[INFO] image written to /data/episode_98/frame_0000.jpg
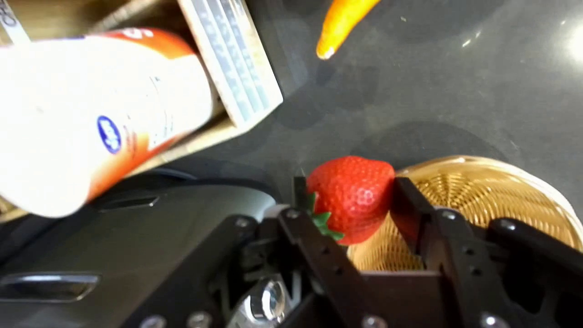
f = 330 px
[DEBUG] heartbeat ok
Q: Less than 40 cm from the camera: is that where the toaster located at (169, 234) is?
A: yes
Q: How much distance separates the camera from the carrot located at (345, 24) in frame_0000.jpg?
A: Around 20.8 cm.
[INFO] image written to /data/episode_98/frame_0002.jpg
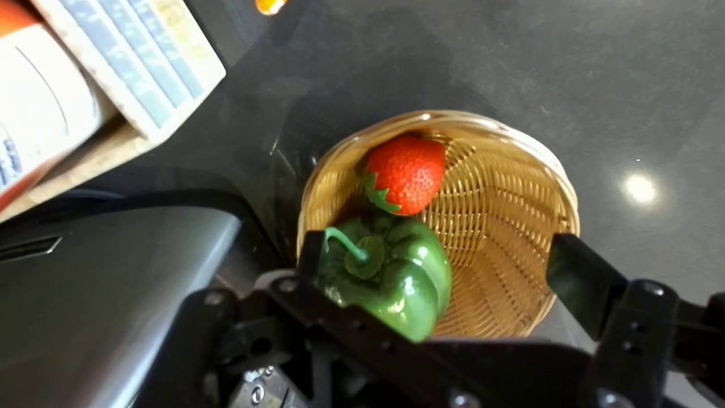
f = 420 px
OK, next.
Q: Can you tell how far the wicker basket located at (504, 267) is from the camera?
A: It's roughly 28.2 cm from the lens.
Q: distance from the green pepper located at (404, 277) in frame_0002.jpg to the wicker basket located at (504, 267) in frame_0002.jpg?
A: I get 9.5 cm.
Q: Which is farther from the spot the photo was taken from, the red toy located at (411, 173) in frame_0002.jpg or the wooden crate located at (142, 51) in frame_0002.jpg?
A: the red toy
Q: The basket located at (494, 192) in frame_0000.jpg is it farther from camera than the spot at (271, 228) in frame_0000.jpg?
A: yes
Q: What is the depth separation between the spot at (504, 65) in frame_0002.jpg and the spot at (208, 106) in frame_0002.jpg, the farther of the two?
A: Around 3.6 cm, I think.
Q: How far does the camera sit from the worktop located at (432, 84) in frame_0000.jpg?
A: It's roughly 25.8 cm from the lens.
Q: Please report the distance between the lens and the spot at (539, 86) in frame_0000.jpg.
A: 23.6 cm, roughly.
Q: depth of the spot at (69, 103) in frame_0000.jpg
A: Roughly 14.3 cm from the viewpoint.
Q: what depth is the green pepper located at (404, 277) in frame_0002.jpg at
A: Somewhere near 22.3 cm.
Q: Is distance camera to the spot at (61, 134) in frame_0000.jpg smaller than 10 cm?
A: no
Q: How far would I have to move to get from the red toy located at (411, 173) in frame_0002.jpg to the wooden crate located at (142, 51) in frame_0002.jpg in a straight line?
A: roughly 13.9 cm
